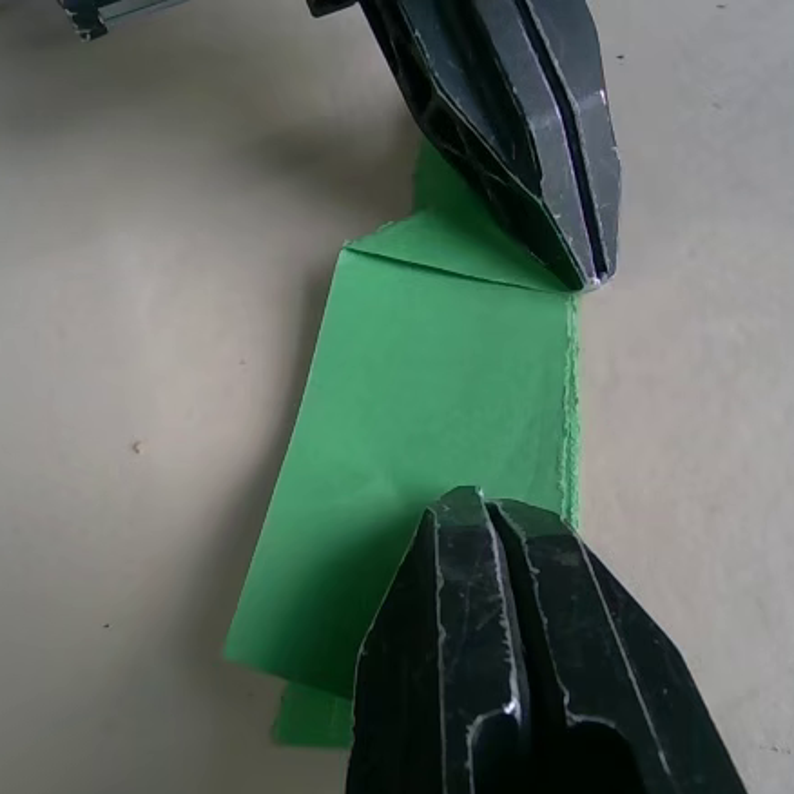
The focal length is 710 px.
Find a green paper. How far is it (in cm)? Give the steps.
Position in the image: (443, 381)
Edge pixels: (295, 429), (575, 512)
Size in the image = √((575 − 295)² + (512 − 429)²) = 292 px
True size ≈ 4.6 cm
Distance = focal length × true size ÷ size in the image = 710 × 4.6 ÷ 292 = 11.2 cm
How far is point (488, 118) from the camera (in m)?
0.12
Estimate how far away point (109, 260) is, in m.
0.14
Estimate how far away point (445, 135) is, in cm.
12.3
